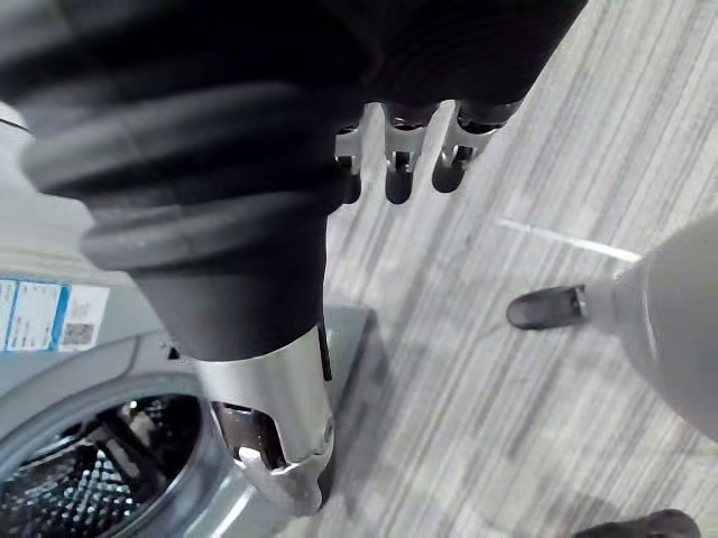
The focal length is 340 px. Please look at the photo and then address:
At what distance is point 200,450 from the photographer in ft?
1.745

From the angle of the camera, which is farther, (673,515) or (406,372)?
(406,372)

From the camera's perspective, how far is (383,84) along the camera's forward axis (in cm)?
6.7

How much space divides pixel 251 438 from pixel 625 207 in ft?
2.275

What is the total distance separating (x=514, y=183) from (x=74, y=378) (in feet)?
2.385

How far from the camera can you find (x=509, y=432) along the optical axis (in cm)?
61.0

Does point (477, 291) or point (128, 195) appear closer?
point (128, 195)

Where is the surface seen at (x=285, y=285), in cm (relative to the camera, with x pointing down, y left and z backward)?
(0.1, 1.2, -6.3)

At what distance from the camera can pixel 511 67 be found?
73 mm

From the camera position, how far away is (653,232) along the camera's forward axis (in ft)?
1.755

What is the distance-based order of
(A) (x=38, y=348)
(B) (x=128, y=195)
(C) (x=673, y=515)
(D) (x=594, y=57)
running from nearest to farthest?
(B) (x=128, y=195)
(A) (x=38, y=348)
(C) (x=673, y=515)
(D) (x=594, y=57)

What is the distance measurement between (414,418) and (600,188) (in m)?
0.546

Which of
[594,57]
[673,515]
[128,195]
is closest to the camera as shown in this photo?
[128,195]

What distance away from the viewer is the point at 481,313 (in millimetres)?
660

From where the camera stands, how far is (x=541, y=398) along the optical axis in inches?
23.22

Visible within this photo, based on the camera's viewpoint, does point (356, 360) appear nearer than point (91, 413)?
No

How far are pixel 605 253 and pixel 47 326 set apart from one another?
0.750 m

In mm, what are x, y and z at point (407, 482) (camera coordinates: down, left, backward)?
(415, -118, -697)

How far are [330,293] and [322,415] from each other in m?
0.770

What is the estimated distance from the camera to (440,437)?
2.205ft

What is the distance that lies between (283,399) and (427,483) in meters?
0.728

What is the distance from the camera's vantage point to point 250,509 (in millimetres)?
630

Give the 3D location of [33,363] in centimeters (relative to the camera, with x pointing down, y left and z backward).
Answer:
(7.5, 28.6, -30.4)
